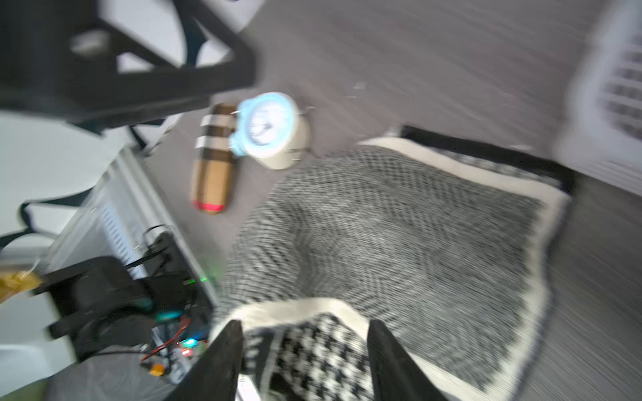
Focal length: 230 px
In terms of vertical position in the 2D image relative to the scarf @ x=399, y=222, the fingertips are further down.
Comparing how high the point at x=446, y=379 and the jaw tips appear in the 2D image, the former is lower.
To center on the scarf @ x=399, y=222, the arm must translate right.
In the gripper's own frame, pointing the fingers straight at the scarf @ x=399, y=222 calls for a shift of 9.3 cm to the right and 4.2 cm down.
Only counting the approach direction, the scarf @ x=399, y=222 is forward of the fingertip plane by 15.0 cm.
